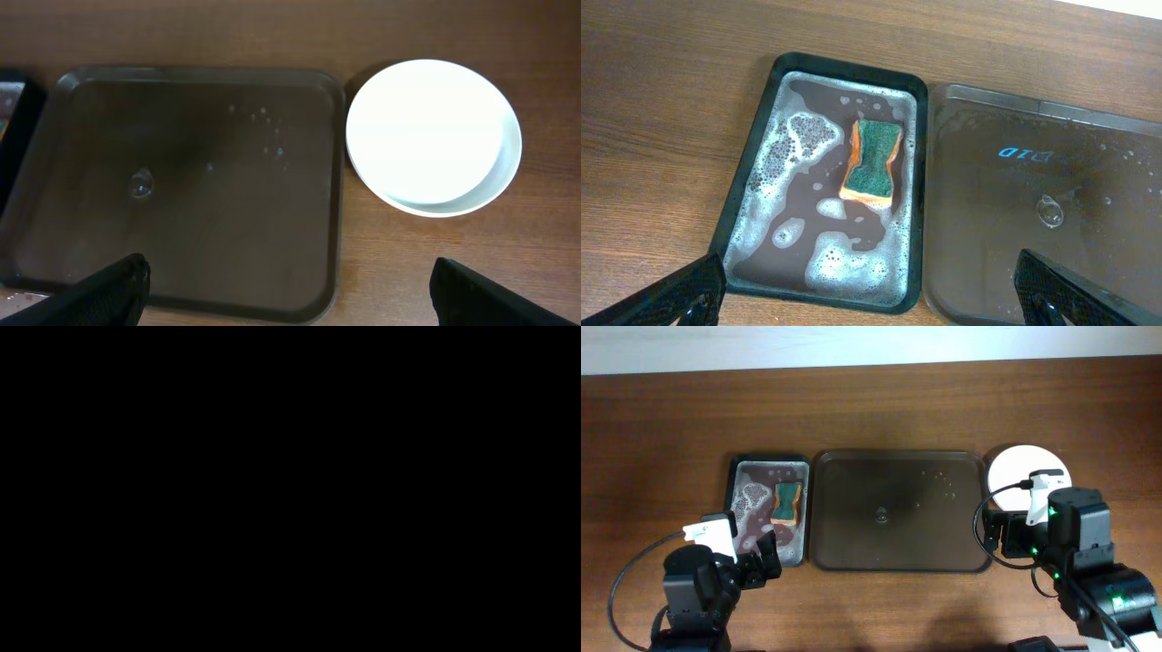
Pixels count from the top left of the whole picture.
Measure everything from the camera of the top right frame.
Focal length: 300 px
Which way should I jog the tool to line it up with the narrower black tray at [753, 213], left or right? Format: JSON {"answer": "left"}
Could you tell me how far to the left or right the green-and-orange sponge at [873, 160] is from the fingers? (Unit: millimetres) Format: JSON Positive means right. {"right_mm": 1}
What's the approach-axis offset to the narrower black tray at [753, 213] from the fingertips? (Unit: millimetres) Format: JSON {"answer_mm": 171}
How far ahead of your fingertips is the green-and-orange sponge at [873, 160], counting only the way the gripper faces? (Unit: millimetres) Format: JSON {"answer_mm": 221}
